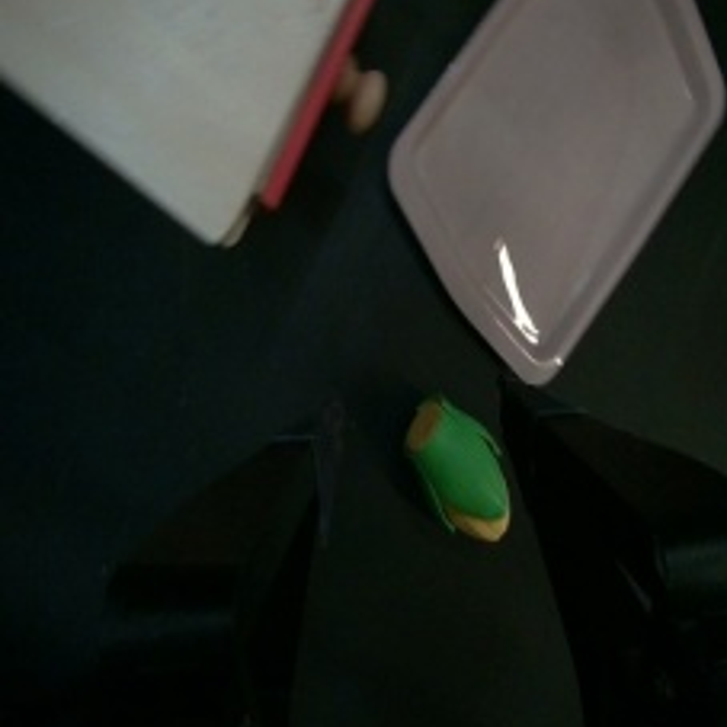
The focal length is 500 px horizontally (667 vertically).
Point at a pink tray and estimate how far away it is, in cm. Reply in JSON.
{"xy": [581, 145], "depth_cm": 30.5}
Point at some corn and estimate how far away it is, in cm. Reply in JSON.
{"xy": [456, 472], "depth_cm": 27.1}
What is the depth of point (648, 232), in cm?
32.7
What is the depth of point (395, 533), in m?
0.295
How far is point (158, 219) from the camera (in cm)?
24.6
